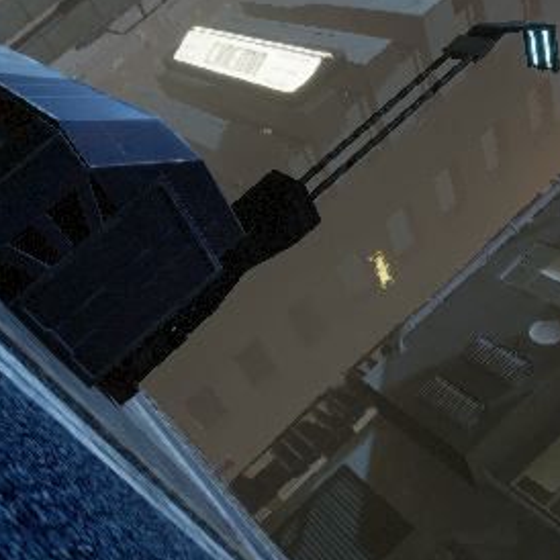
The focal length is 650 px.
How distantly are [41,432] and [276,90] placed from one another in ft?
80.6

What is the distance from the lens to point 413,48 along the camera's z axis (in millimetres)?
27694

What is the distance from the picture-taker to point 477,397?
14169mm

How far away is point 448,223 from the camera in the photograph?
32787mm

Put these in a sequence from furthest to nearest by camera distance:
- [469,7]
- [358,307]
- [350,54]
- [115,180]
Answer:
[358,307] → [469,7] → [350,54] → [115,180]

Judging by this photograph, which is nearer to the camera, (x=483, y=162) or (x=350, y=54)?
(x=350, y=54)

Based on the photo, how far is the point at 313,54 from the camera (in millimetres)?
25925

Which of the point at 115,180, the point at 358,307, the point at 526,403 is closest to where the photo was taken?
the point at 115,180

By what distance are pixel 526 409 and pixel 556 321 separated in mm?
2008

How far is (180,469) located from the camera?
26.2ft

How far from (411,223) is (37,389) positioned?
29.3 meters

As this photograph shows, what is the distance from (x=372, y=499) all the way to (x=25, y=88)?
12.2 meters

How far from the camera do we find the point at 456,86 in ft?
95.6

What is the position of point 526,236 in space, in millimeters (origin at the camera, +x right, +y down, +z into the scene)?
(5684, -988, 16626)

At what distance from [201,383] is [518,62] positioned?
773 inches

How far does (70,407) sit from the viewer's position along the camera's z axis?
4.07 metres

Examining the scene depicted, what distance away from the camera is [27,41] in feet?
62.9

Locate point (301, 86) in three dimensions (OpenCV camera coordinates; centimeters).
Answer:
(59, -720, 2539)

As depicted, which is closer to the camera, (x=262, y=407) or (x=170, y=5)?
(x=262, y=407)

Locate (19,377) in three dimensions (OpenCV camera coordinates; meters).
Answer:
(-1.33, 0.49, 3.14)

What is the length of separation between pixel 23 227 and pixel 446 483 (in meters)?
12.4

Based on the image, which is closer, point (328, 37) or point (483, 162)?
point (328, 37)

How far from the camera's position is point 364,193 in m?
28.4
